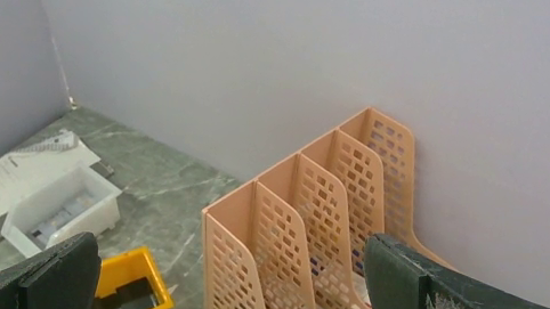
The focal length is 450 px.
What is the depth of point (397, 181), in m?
0.702
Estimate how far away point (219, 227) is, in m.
0.507
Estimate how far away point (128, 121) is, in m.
1.038
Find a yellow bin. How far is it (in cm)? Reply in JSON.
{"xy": [131, 266], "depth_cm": 71.7}
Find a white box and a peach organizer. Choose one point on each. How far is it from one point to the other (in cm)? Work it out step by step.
White box: pixel (38, 226), depth: about 81.5 cm
Peach organizer: pixel (286, 235), depth: about 56.2 cm
Difference across the image: about 43.2 cm
Depth difference = 81.5 - 56.2 = 25.3 cm
Straight-line distance = sqrt(difference across the image^2 + depth difference^2) = sqrt(43.2^2 + 25.3^2) = 50.1 cm
